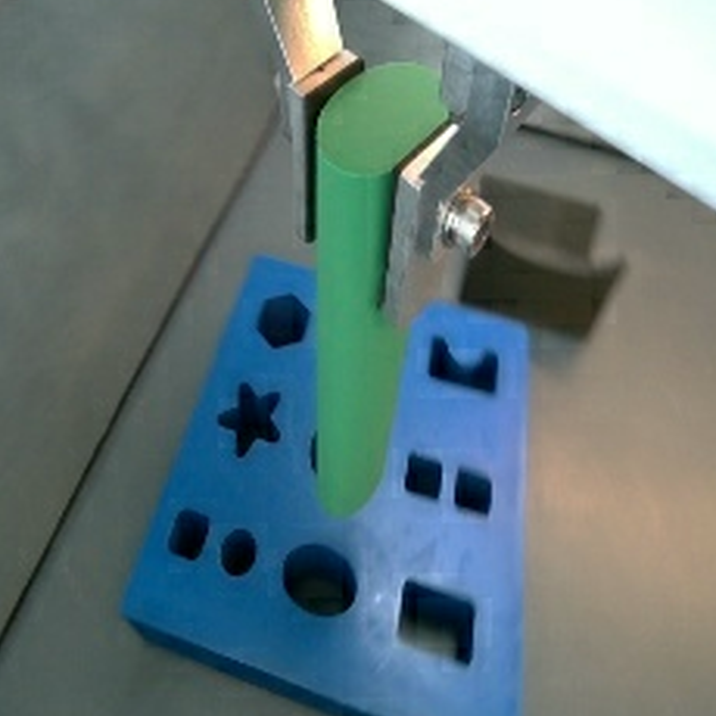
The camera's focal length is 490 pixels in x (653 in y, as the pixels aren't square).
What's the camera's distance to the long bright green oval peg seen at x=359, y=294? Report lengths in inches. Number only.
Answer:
5.6
